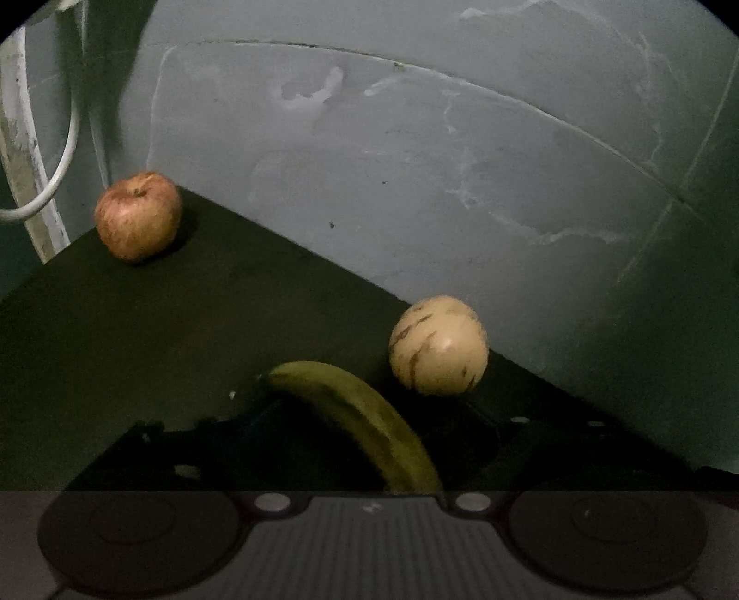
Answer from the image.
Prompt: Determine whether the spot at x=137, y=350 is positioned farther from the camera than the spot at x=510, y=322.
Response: No.

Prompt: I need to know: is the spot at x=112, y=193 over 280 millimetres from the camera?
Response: No.

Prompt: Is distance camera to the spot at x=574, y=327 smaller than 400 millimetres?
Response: Yes.

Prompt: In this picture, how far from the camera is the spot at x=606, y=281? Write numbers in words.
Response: One hundred fifty-one millimetres.

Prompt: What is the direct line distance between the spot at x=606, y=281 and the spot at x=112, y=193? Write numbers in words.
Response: Three hundred seven millimetres.

